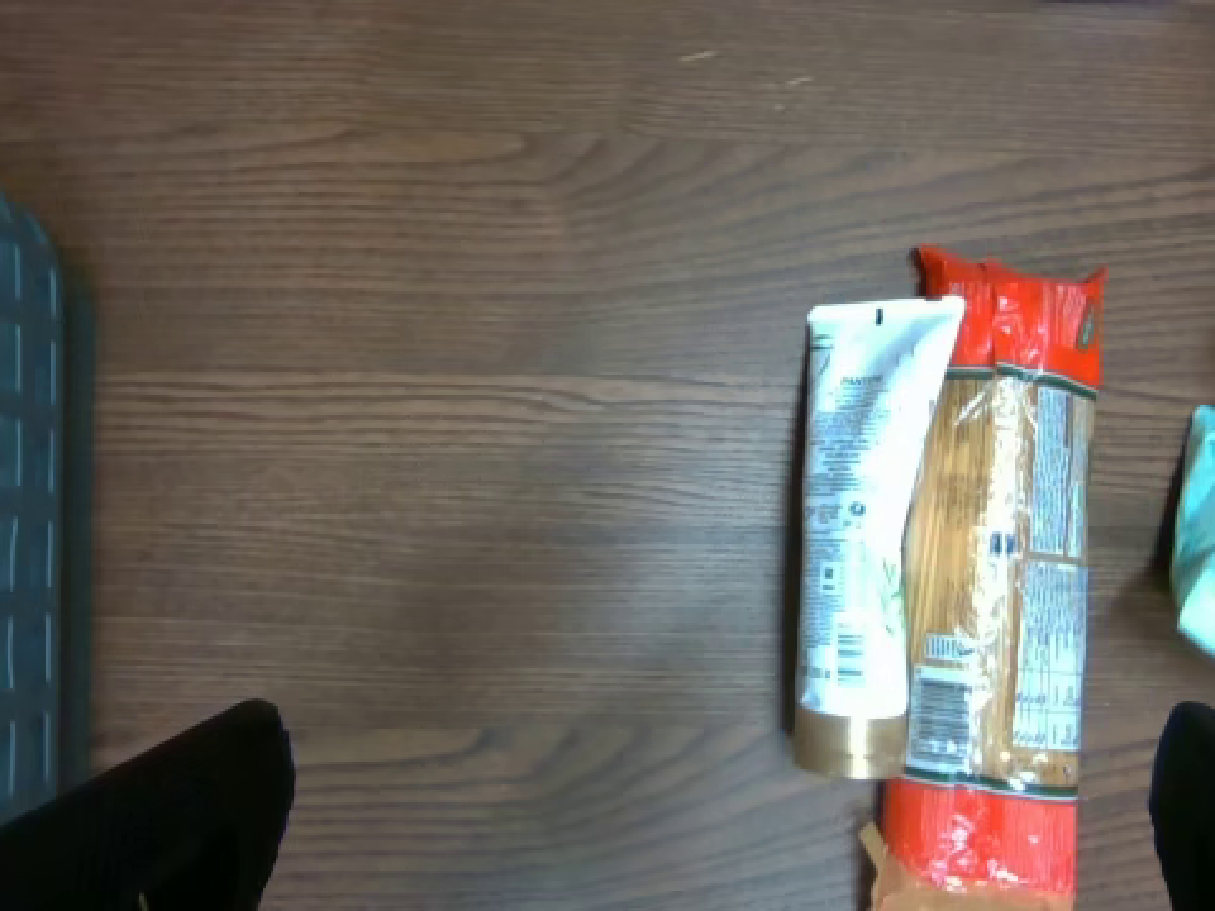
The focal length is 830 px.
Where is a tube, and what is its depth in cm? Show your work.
Position in the image: (882, 342)
Edges: (824, 772), (887, 303)
Size in the image = sqrt((887 - 824)^2 + (772 - 303)^2) = 473 px
Physical size: about 20.8 cm
Distance = focal length * physical size / size in the image = 830 * 20.8 / 473 = 36.5 cm
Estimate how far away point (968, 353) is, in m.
0.37
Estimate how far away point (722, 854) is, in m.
0.37
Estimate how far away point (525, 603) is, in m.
0.38
